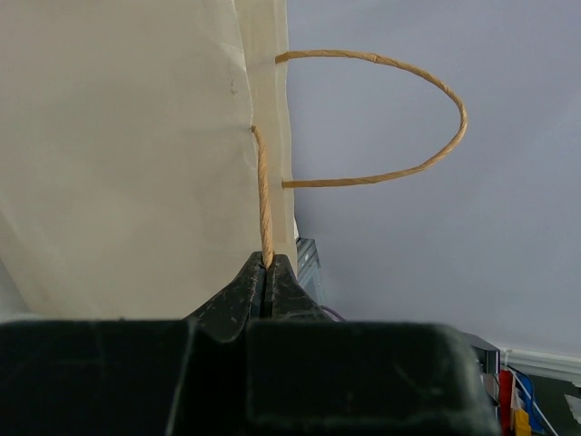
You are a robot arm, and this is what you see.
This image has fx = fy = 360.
which one closer to camera, pixel x=304, y=67 or pixel x=404, y=22?
pixel x=404, y=22
Who's farther from the camera here, pixel x=446, y=374 or pixel x=439, y=173?
pixel x=439, y=173
So how far away from us is pixel x=353, y=107 in this picture in inches? Leave out the unit.
29.2
Looking at this photo, what's the depth of pixel x=303, y=241 in inches? Leave out the unit.
36.8
Range to pixel x=281, y=391 in inches? Leave out the unit.
1.2
